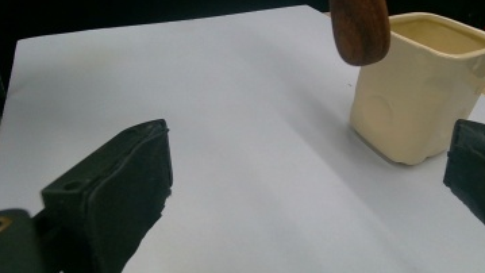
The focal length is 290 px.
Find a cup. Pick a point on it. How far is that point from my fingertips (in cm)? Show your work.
Where the fingertips would meet: at (306, 127), depth ~ 11.2 cm
Cup: at (419, 87), depth ~ 21.2 cm
Forward = object depth - fingertip depth = 21.2 - 11.2 = 10.0 cm
Right of the fingertips ~ 9.0 cm
Down from the fingertips ~ -2.4 cm
Total distance = sqrt(forward**2 + right**2 + down**2) = sqrt(10.0**2 + 9.0**2 + (-2.4)**2) = 13.7 cm
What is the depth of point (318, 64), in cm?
41.6
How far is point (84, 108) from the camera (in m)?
0.299
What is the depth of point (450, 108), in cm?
22.4
